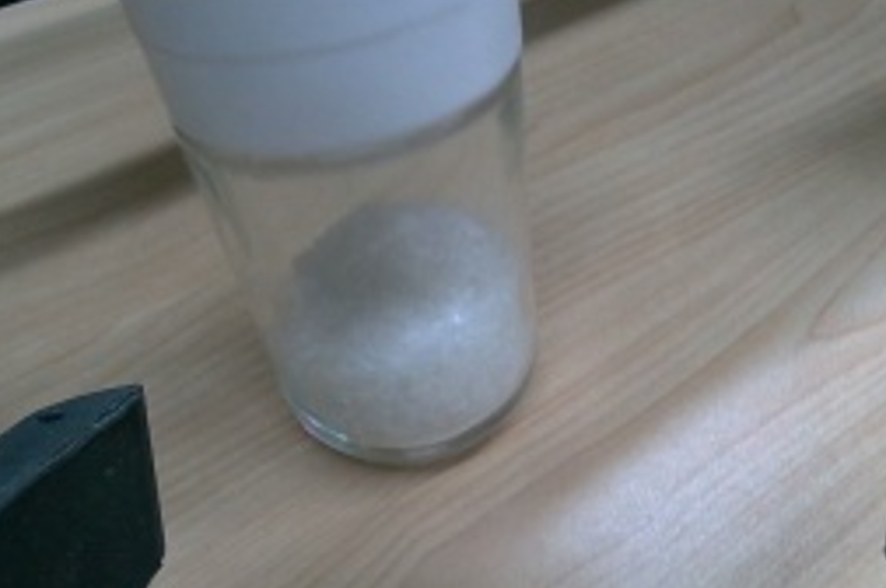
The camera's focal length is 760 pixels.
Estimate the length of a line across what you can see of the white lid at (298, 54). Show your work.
True size ~ 5.5 cm
Edge pixels: (148, 54), (520, 54)
Apparent size = 520 - 148 = 372 px
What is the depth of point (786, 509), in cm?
15.2
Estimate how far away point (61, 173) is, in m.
0.287
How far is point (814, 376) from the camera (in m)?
0.175
